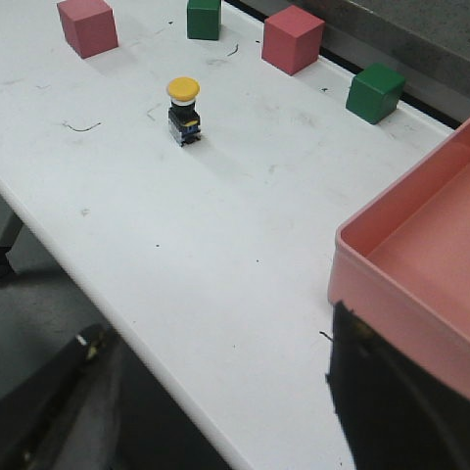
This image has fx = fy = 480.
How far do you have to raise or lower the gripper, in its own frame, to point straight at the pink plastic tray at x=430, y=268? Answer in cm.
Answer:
14.2 centimetres down
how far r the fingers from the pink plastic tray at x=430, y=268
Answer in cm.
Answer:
42.9 centimetres
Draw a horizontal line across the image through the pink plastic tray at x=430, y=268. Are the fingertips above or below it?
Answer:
below
